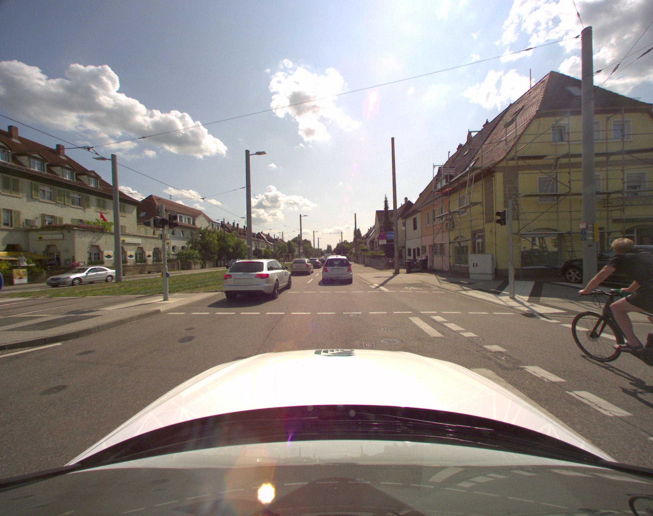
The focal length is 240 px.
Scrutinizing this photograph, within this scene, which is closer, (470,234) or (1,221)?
(470,234)

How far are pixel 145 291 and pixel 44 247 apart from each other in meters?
21.9

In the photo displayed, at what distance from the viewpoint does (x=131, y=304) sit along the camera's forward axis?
27.8ft

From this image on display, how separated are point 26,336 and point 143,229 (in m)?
47.1

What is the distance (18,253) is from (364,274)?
1262 inches

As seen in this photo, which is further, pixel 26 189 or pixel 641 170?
pixel 26 189

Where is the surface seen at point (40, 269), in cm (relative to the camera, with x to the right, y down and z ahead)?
(-2480, 114, 2089)

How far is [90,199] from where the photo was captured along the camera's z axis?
1175 inches

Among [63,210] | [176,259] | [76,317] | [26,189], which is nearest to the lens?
[76,317]

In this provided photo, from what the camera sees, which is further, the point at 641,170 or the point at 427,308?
the point at 641,170

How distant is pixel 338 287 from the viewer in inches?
476

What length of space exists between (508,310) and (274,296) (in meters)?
7.33

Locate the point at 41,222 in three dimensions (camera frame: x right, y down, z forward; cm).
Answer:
(-2933, -337, 2476)

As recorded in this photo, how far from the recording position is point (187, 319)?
6.27 meters

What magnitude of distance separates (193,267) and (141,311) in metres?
41.3

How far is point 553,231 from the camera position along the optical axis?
44.7 ft

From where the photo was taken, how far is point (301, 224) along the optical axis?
4169cm

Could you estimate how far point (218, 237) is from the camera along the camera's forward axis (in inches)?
2222

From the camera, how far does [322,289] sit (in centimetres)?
1144

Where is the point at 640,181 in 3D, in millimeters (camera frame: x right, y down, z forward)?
(15548, -3725, 12284)

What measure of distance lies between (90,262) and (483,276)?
3497 cm

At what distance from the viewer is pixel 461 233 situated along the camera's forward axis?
1763cm

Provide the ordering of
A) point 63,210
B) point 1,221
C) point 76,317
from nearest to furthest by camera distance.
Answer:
point 76,317
point 1,221
point 63,210
